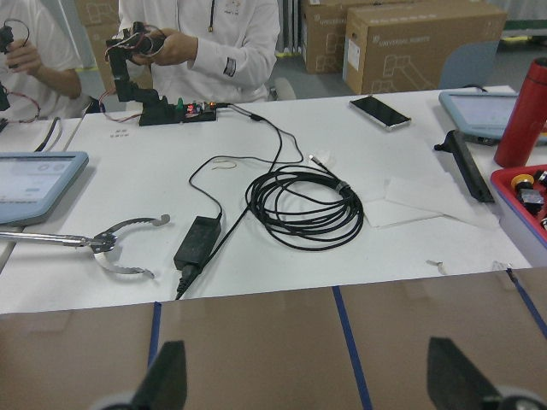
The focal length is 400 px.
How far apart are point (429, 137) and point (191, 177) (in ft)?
1.817

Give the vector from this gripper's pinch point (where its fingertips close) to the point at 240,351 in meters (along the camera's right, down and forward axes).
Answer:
(-0.055, 0.117, 0.309)

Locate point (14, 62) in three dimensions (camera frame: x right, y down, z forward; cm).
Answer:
(-69.4, -37.0, 103.6)

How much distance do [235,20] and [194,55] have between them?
0.795 feet

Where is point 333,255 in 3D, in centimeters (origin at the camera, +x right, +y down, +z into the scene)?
(9.4, 9.0, 66.9)

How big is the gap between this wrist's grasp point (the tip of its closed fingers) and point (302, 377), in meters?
0.315

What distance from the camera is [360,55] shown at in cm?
243.4

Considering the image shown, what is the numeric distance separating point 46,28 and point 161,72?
41.8cm

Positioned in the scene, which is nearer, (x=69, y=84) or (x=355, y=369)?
(x=355, y=369)

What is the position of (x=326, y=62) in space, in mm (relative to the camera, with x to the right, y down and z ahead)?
(348, -1002, 2827)

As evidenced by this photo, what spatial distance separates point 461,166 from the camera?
0.812 m

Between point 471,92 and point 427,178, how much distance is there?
368mm

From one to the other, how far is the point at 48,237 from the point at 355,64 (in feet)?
7.460

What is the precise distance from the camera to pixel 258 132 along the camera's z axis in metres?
0.962

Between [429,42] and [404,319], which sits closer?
[404,319]

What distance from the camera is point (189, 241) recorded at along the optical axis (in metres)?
0.664

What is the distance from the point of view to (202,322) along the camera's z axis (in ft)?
1.634

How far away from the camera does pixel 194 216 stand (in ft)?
2.459

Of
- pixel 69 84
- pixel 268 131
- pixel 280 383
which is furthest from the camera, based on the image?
pixel 69 84

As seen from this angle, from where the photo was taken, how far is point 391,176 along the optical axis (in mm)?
822

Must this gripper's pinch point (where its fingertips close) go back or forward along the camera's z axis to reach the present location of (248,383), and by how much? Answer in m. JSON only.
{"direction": "forward", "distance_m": 0.281}

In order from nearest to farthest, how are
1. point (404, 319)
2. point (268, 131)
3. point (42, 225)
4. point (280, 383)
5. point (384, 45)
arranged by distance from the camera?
1. point (280, 383)
2. point (404, 319)
3. point (42, 225)
4. point (268, 131)
5. point (384, 45)

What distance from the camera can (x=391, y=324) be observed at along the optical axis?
48.8 centimetres

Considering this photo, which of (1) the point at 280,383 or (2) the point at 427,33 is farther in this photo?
(2) the point at 427,33

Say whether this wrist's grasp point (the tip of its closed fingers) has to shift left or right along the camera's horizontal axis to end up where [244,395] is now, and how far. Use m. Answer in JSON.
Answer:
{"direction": "left", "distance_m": 0.048}

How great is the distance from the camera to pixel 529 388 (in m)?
0.426

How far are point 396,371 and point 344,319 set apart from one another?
83 millimetres
